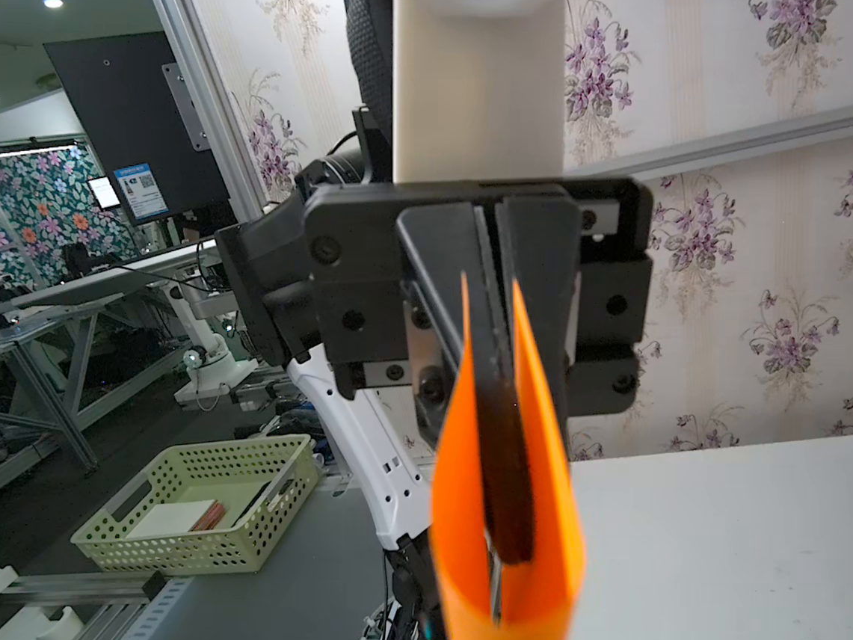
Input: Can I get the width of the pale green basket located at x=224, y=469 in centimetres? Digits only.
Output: 31.8
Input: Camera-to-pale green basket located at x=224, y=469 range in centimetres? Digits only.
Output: 89.3
